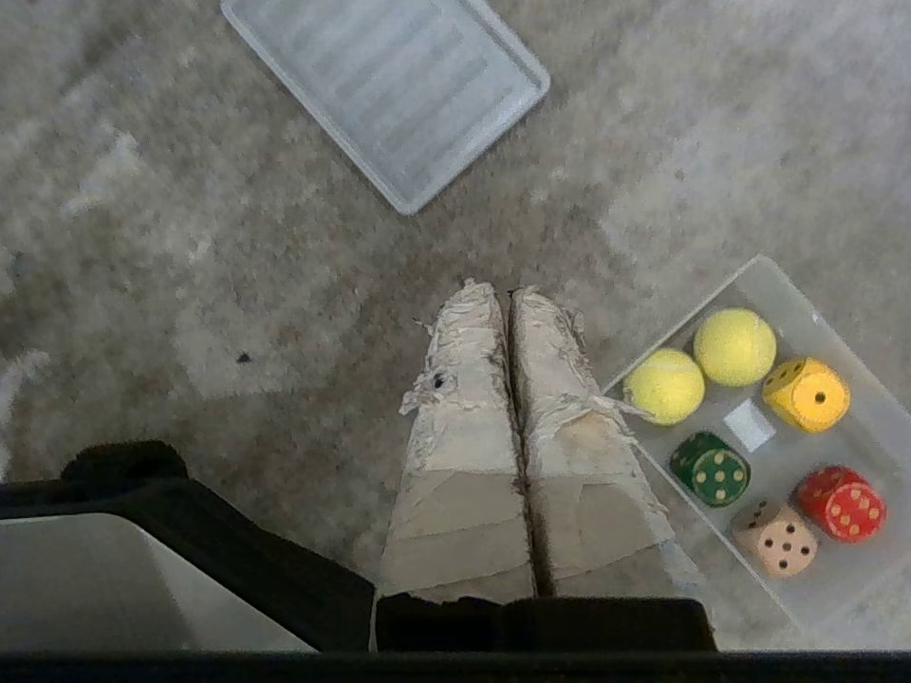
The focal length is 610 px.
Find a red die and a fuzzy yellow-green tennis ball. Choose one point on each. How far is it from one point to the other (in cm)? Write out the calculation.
Red die: pixel (839, 499), depth ≈ 50.3 cm
Fuzzy yellow-green tennis ball: pixel (665, 385), depth ≈ 49.8 cm
Difference in the image plane ≈ 17.6 cm
Depth difference = 50.3 − 49.8 = 0.5 cm
Straight-line distance = √(difference in the image plane² + depth difference²) = √(17.6² + 0.5²) = 17.6 cm
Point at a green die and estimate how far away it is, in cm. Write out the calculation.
Location: (708, 466)
Edge pixels: (692, 490), (730, 447)
Span in the image = √((730 − 692)² + (490 − 447)²) = 57 px
Actual span ≈ 4.8 cm
Distance = focal length × actual span / span in the image = 610 × 4.8 / 57 = 51.4 cm
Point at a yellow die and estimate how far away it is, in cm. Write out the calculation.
Location: (805, 392)
Edge pixels: (781, 419), (831, 369)
Span in the image = √((831 − 781)² + (419 − 369)²) = 71 px
Actual span ≈ 5.6 cm
Distance = focal length × actual span / span in the image = 610 × 5.6 / 71 = 48.1 cm
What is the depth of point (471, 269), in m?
0.567
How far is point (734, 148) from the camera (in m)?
0.545
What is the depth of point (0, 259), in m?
0.605
